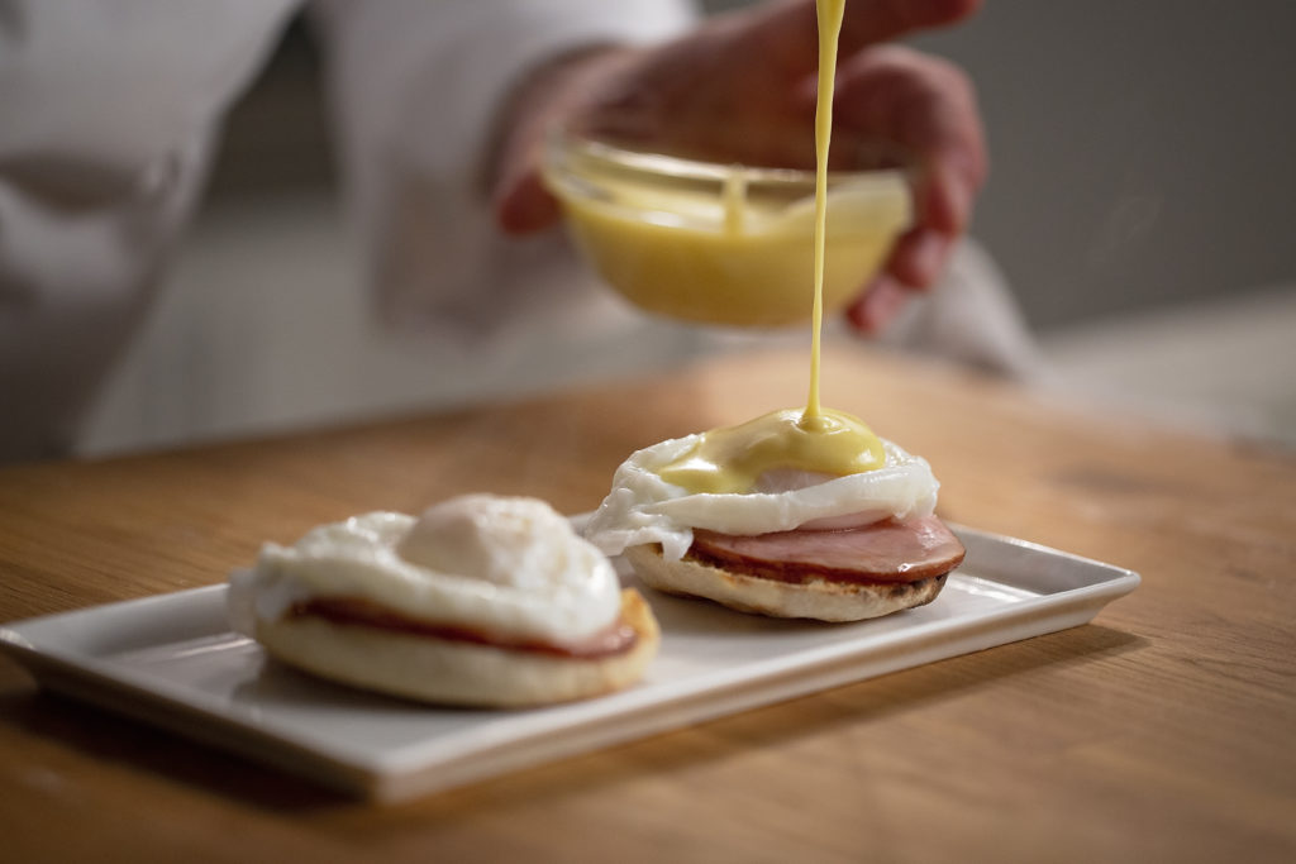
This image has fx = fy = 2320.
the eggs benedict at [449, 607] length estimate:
9.2 centimeters
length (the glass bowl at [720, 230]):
11.3 centimeters
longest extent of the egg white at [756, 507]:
8.6 centimeters
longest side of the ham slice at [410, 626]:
7.4 centimeters
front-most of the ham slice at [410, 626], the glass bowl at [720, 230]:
the ham slice
